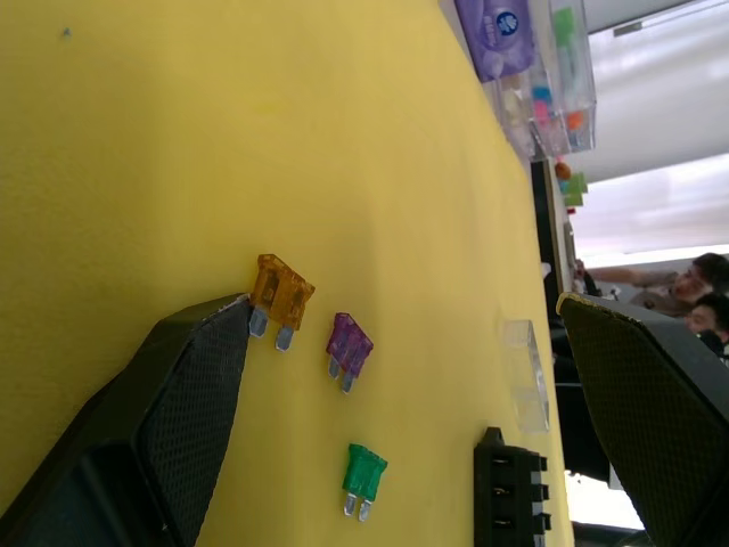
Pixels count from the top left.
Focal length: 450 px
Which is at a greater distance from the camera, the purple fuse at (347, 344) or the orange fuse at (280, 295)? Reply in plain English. The farther one is the purple fuse.
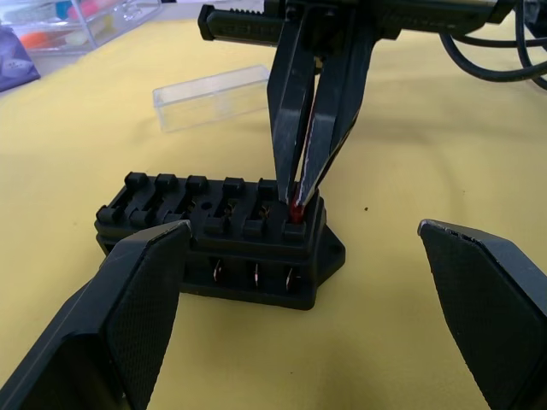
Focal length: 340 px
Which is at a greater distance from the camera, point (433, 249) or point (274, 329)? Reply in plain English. The farther one is point (274, 329).
